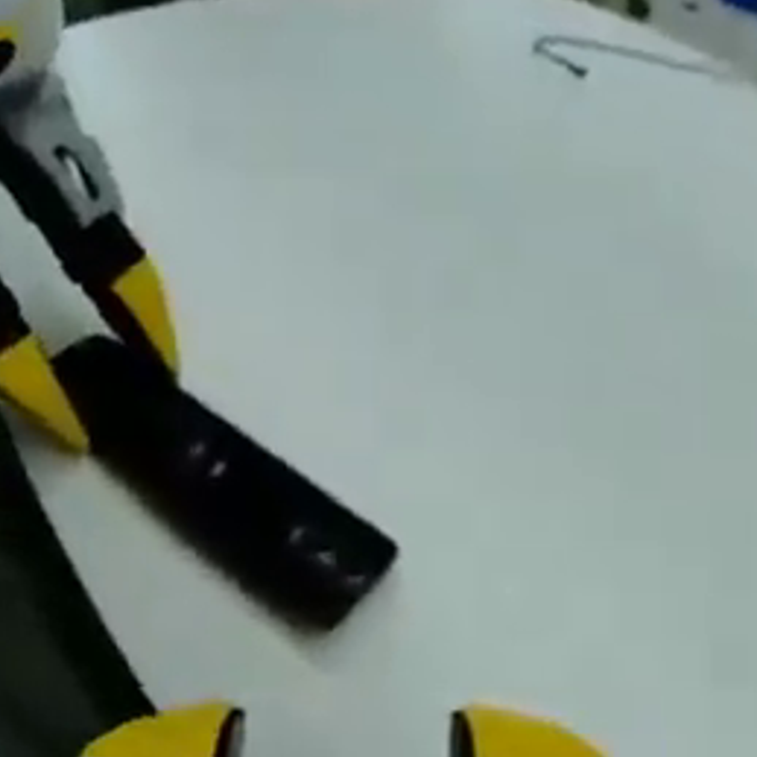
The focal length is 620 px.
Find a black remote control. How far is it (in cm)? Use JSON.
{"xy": [238, 504], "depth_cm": 19.2}
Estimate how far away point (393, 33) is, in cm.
59.8
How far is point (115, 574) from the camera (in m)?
0.188
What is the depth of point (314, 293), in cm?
28.5
